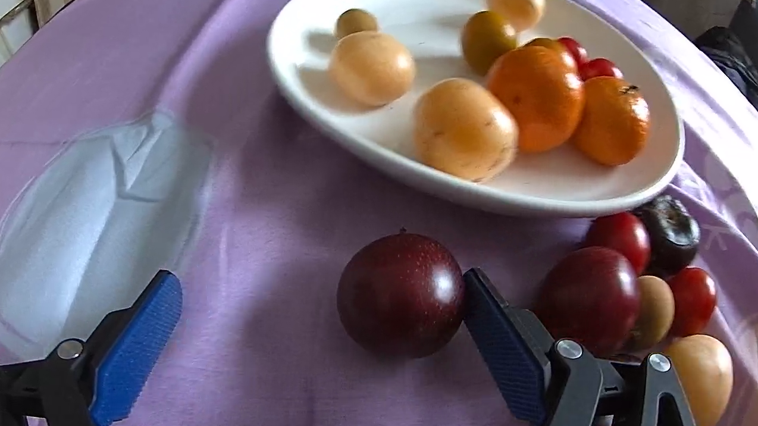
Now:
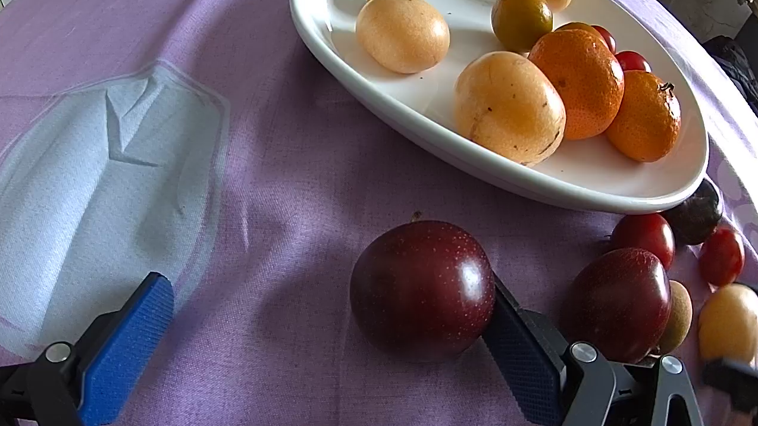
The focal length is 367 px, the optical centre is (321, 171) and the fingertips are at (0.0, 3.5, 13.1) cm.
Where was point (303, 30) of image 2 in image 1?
[275, 74]
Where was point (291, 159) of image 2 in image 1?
[267, 191]
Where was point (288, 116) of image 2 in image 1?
[268, 152]
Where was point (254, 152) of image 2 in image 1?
[235, 186]
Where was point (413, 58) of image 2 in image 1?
[378, 91]
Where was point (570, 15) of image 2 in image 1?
[541, 30]
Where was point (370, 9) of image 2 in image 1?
[338, 50]
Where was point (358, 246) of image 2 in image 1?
[333, 263]
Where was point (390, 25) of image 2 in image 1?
[356, 63]
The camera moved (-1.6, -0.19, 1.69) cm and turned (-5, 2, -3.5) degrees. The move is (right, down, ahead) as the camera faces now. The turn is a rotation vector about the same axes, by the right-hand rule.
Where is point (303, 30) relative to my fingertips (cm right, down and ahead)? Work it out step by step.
Match in image 1: (275, 74)
Lens distortion: small
Without the rotation = (275, 74) rotated by (5, -2, 3.5) degrees = (268, 35)
Disparity in x = 268 − 303 = -35 px
Pixels from centre = 268 − 321 = -53 px
Depth = (focal length × move right − pixels from centre × move ahead) / disparity = (367 × (-1.6) − (-53) × 1.69) / (-35) = (-587.2 − (-89.57)) / (-35) = -497.63 / (-35) = 14.2 cm
Right of the camera ≈ -0.8 cm
Down from the camera ≈ -5.8 cm
From the fingertips = (right, down, depth) − fingertips = (-0.8, -5.8, 14.2) − (0.0, 3.5, 13.1) = (-0.8, -9.3, 1.1) cm
If I closed now, would that point be between the fingertips? no
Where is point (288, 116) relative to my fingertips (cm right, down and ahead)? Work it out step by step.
Match in image 1: (268, 152)
Lens distortion: small
Without the rotation = (268, 152) rotated by (5, -2, 3.5) degrees = (257, 116)
Disparity in x = 257 − 288 = -31 px
Pixels from centre = 257 − 321 = -64 px
Depth = (focal length × move right − pixels from centre × move ahead) / disparity = (367 × (-1.6) − (-64) × 1.69) / (-31) = (-587.2 − (-108.16)) / (-31) = -479.04 / (-31) = 15.5 cm
Right of the camera = (x − centre x) × depth / focal length = (288 − 321) × 15.5 / 367 = -1.4 cm
Down from the camera = (y − centre y) × depth / focal length = (116 − 171) × 15.5 / 367 = -2.3 cm
From the fingertips = (right, down, depth) − fingertips = (-1.4, -2.3, 15.5) − (0.0, 3.5, 13.1) = (-1.4, -5.8, 2.4) cm
If I closed now, would that point be between the fingertips? no
